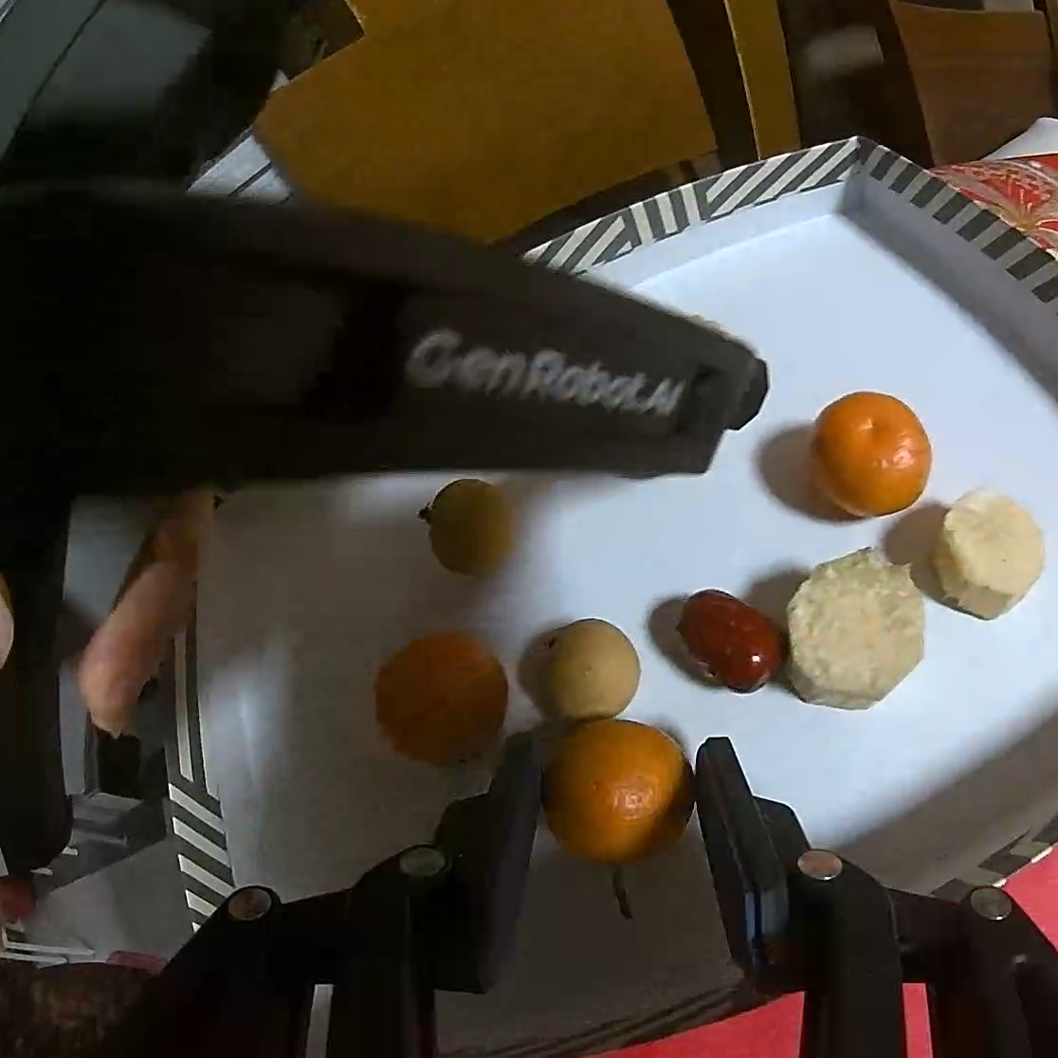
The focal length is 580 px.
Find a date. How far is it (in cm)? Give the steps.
Location: (735, 643)
Opposite edges: (683, 609), (777, 672)
Apparent size = √((777 - 683)² + (672 - 609)²) = 113 px
Physical size ≈ 2.7 cm
Distance from the camera = focal length · physical size / apparent size = 580 · 2.7 / 113 = 13.9 cm
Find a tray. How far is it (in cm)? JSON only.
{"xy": [846, 262], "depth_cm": 18.4}
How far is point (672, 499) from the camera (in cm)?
16.8
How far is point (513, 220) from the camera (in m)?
0.480
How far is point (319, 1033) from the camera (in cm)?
12.2
